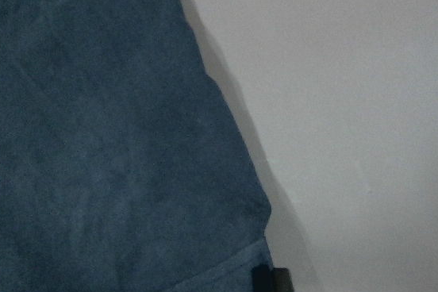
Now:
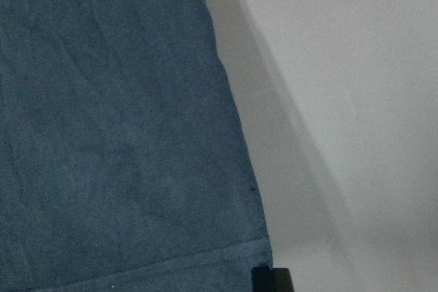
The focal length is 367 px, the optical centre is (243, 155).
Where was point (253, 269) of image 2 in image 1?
on the gripper
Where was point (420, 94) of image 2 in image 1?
out of view
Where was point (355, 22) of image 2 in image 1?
[363, 66]
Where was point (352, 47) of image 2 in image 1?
[361, 95]
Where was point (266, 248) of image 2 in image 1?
moved
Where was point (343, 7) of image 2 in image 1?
[349, 49]
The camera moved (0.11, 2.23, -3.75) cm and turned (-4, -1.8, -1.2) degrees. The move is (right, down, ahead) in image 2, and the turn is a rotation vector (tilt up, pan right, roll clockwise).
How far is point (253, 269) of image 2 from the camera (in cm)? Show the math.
Match in image 1: it moves with the camera, so can't triangulate
Depth by eye ≈ 14.4 cm
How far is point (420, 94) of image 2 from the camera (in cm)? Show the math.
Match in image 1: out of view, so can't triangulate
Depth by eye ≈ 20.7 cm
